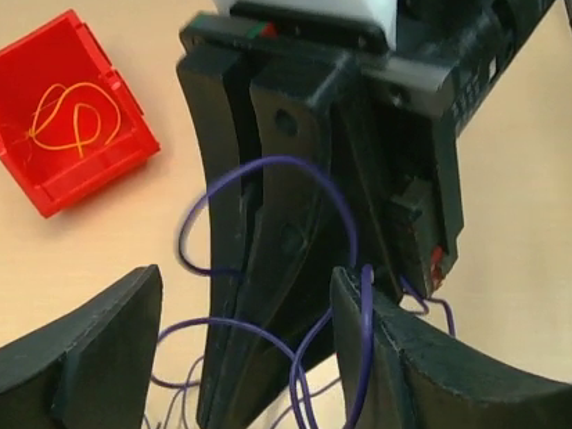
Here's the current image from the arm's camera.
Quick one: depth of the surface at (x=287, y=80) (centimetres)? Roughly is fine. 13 cm
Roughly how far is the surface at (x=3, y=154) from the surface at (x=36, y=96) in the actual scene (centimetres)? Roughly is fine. 14 cm
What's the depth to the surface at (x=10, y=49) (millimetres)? 518 mm
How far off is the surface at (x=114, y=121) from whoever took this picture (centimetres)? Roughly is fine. 54 cm
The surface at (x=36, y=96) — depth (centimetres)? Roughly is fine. 56 cm
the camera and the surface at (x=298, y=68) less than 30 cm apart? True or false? true
